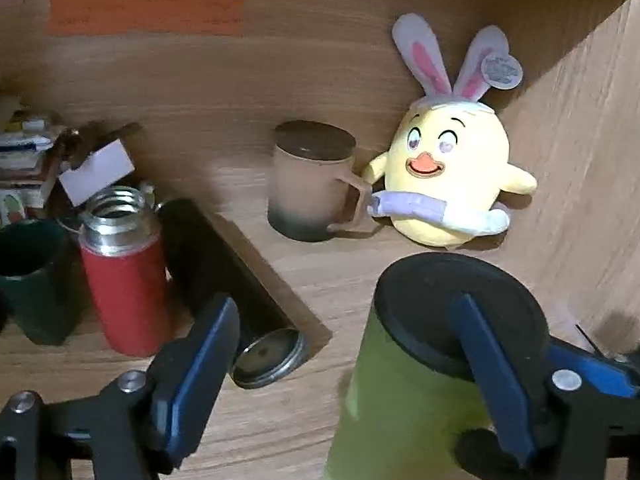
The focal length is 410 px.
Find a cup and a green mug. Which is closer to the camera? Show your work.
Cup: at (310, 179), depth ≈ 42.0 cm
Green mug: at (413, 394), depth ≈ 11.9 cm
Depths: 11.9 < 42.0
Closer to the camera: green mug
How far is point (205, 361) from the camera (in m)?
0.088
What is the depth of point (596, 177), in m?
0.383
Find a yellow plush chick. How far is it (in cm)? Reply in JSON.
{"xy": [447, 153], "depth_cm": 43.8}
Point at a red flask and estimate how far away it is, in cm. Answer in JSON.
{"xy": [119, 239], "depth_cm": 22.9}
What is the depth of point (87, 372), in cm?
24.7
